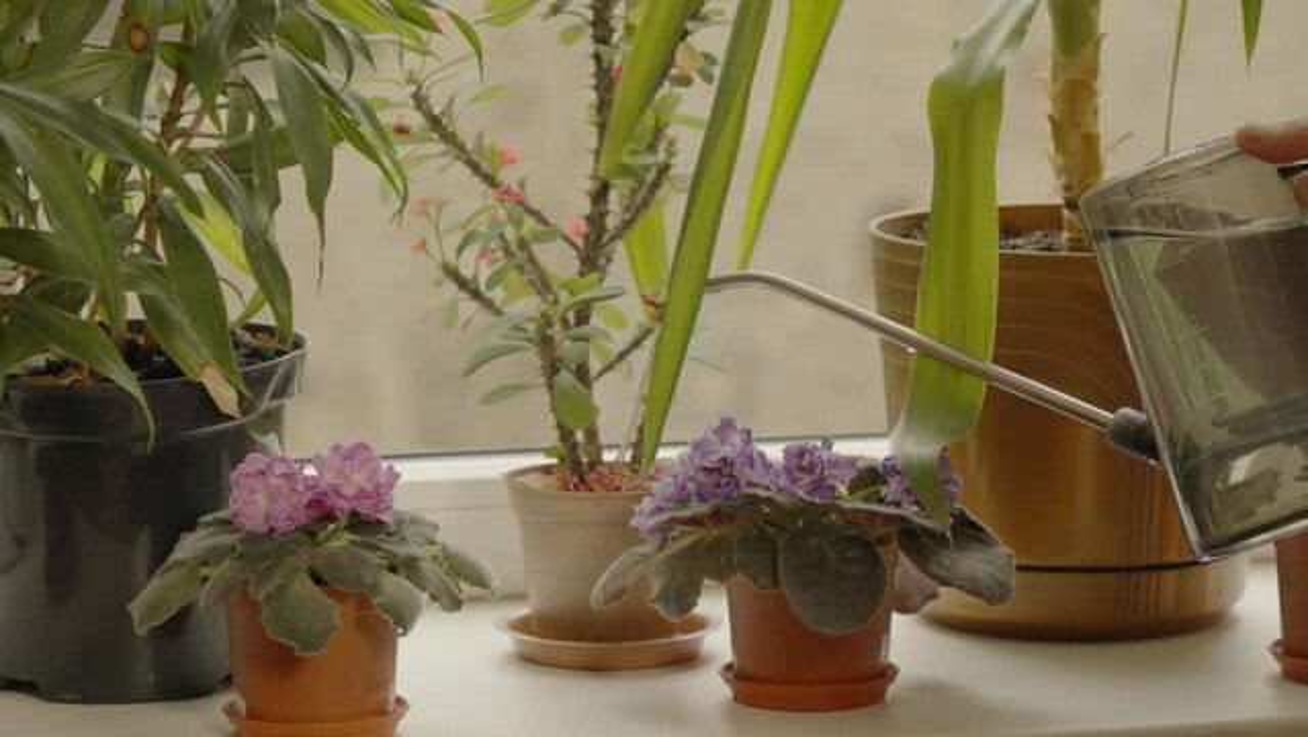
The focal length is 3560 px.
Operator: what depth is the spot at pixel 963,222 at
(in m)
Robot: 1.76
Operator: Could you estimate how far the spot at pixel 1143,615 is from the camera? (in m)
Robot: 2.10
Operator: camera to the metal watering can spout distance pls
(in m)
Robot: 1.96
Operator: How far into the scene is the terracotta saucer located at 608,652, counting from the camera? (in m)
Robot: 2.07
